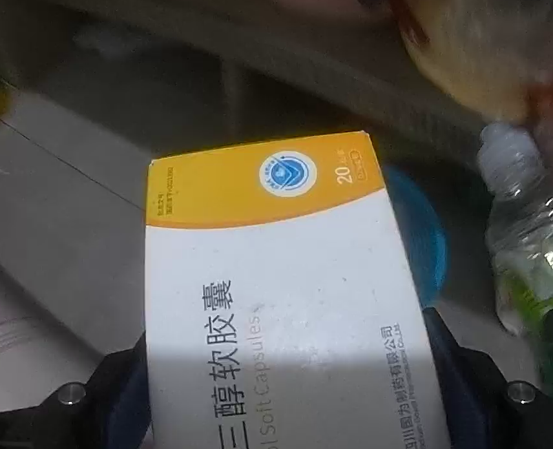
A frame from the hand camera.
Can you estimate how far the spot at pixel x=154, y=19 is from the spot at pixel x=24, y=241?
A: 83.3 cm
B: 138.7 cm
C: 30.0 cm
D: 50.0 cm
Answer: D
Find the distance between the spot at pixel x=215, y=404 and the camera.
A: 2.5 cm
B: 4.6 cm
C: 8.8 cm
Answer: C
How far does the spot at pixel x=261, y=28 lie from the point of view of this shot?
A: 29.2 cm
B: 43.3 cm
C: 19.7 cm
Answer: B
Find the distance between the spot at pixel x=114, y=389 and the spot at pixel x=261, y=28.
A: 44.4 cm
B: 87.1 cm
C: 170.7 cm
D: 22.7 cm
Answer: A
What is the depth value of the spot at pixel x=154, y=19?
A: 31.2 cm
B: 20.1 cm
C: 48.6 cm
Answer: C
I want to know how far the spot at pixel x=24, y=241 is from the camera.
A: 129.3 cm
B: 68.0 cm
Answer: B
